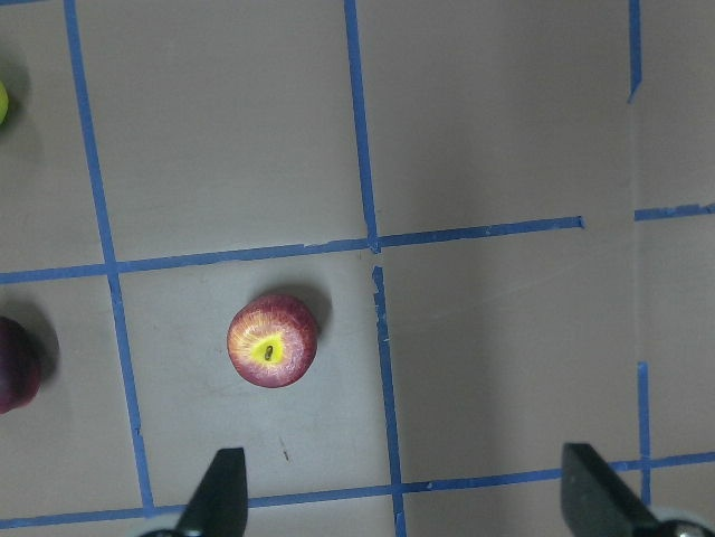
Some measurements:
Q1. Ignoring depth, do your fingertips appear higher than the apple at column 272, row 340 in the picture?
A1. no

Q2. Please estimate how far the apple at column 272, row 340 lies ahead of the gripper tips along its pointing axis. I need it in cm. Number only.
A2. 25.4

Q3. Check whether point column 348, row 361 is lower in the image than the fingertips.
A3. no

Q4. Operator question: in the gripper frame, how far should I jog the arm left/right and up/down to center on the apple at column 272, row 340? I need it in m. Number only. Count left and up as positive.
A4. 0.085, -0.028

